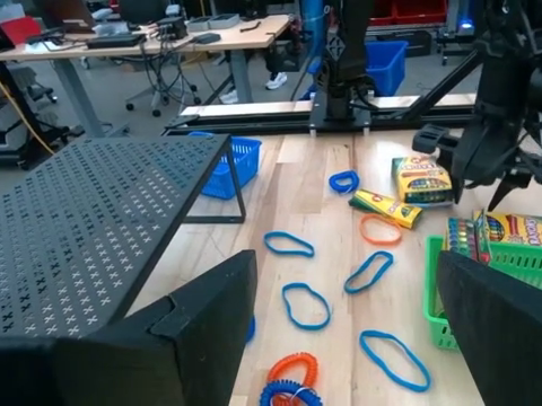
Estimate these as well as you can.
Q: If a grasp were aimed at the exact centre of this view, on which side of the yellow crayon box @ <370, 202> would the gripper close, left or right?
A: Left
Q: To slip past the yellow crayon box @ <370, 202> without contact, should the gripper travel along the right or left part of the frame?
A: Left
